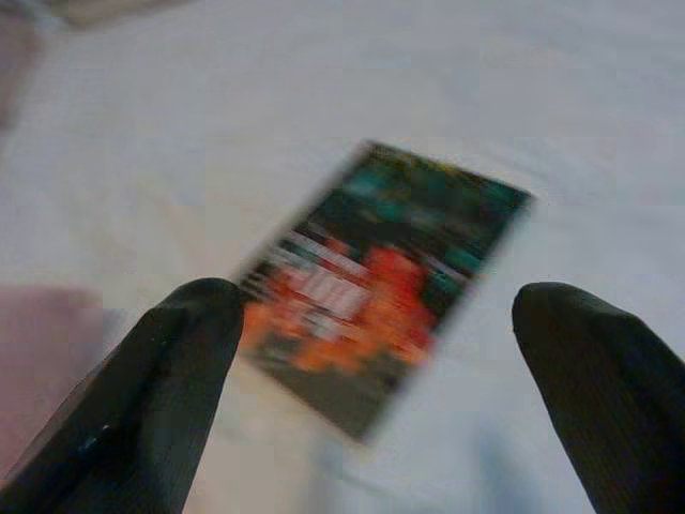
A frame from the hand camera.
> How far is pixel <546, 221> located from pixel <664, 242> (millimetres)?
67mm.
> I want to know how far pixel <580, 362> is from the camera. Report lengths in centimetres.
7.6cm.
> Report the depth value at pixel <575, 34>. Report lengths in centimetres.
42.4cm.
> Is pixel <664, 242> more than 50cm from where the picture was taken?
No.
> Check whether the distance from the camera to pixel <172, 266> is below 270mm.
No.
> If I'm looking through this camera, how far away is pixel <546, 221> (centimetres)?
29.2cm.
